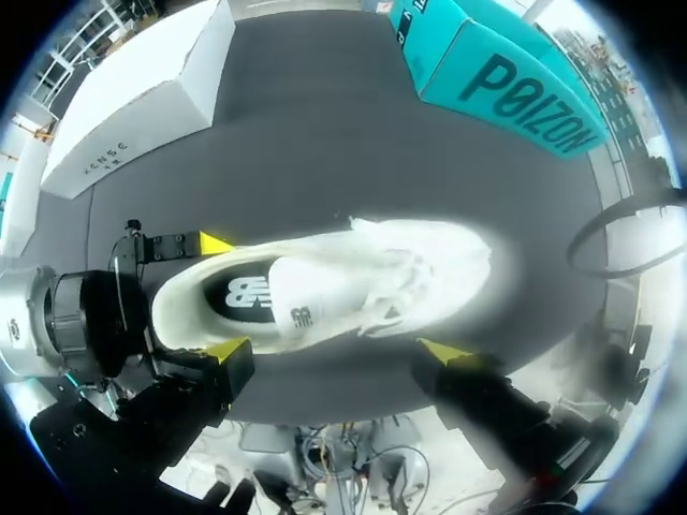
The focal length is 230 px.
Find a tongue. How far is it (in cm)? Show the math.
Location: (313, 294)
Edges: (320, 262), (320, 325)
Apparent span = 325 - 262 = 63 px
Actual span ≈ 4.1 cm
Depth = focal length * actual span / apparent span = 230 * 4.1 / 63 = 15.0 cm
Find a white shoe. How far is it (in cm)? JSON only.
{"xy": [265, 306], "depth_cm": 18.5}
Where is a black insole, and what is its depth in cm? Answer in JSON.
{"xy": [237, 292], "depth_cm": 17.9}
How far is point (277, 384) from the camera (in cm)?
21.8
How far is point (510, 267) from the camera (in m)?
0.24
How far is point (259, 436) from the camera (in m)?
0.72
